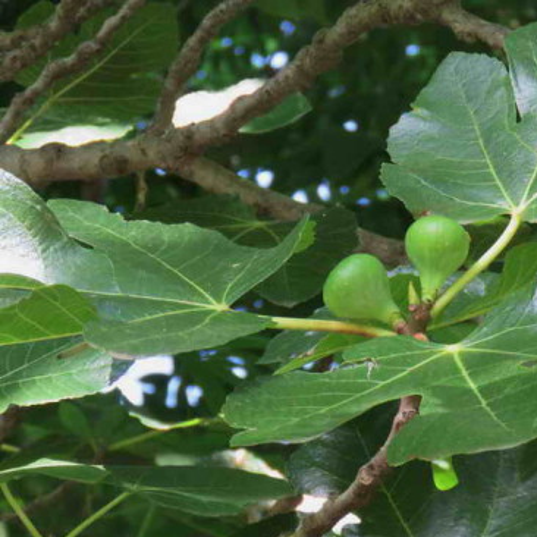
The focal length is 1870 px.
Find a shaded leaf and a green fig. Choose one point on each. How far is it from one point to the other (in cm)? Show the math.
Shaded leaf: at (459, 520), depth ≈ 87.4 cm
Green fig: at (436, 251), depth ≈ 79.9 cm
Gap in the image plane ≈ 12.4 cm
Depth gap = 87.4 − 79.9 = 7.5 cm
Distance = √(gap in the image plane² + depth gap²) = √(12.4² + 7.5²) = 14.5 cm
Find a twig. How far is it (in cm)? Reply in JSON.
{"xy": [332, 506], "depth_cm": 79.0}
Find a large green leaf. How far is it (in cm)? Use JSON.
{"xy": [470, 373], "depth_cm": 73.7}
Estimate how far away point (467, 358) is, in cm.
75.2
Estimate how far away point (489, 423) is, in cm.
68.7
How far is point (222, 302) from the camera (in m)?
0.814
